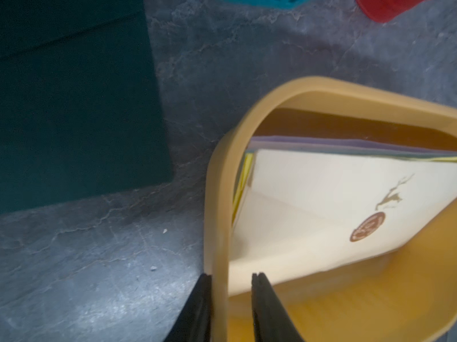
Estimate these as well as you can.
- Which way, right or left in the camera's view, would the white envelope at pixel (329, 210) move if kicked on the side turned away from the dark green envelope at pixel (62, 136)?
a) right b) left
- b
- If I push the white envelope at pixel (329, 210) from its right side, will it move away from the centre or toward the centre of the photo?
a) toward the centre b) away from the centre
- a
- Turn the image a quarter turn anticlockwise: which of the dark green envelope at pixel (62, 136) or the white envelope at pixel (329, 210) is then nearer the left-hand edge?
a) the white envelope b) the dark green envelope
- b
